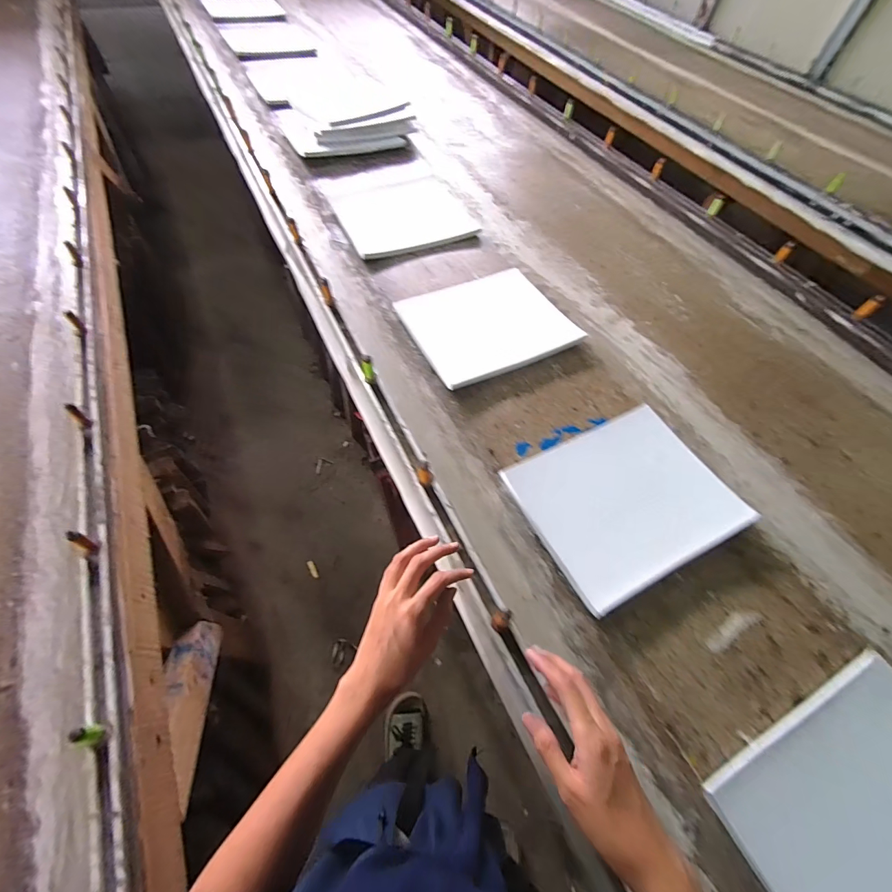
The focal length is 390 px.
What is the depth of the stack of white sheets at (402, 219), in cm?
90.3
